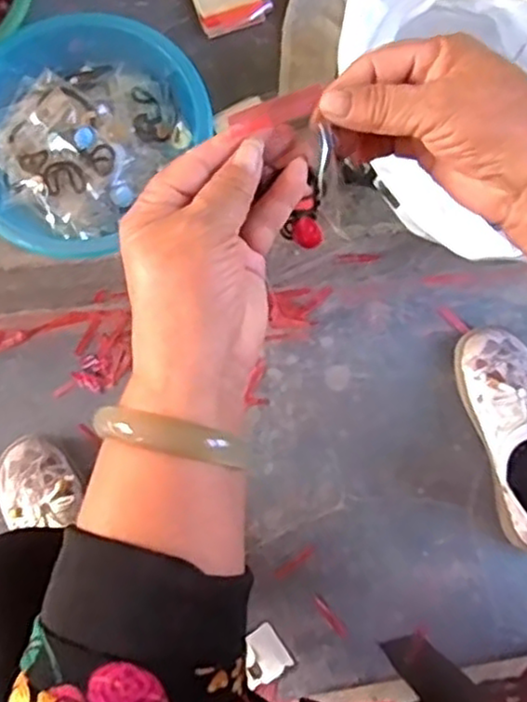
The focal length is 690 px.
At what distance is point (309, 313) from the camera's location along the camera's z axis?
83.5 centimetres

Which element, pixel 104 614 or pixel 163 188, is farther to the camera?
pixel 163 188

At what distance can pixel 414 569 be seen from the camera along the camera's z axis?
0.80 m

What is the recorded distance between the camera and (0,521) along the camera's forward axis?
0.77 meters

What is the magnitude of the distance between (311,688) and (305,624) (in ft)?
0.21

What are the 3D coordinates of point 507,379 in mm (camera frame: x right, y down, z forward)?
(263, 29, 777)

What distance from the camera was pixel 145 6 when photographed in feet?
2.25

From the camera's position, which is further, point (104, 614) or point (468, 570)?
point (468, 570)

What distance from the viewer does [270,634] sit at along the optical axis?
78.3 centimetres

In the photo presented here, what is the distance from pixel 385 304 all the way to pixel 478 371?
130mm

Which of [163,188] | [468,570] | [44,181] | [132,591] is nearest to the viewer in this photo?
[132,591]

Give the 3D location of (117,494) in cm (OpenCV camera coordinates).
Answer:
(-5.9, 5.7, 28.4)

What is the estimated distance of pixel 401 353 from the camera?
0.84 meters

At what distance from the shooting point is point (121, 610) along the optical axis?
0.889 feet

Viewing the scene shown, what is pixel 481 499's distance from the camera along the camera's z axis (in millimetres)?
822

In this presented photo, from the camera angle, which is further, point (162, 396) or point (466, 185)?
point (466, 185)

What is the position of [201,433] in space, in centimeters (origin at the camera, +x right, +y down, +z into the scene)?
(-2.6, 3.4, 28.9)

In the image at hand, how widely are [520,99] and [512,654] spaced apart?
2.195 ft

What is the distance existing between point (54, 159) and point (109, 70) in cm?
10.9

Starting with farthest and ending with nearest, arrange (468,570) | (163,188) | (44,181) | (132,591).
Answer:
(468,570)
(44,181)
(163,188)
(132,591)

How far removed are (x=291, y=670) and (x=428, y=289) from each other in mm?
447

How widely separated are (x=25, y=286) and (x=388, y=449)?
0.45 metres

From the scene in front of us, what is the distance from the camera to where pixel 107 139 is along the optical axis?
0.60m
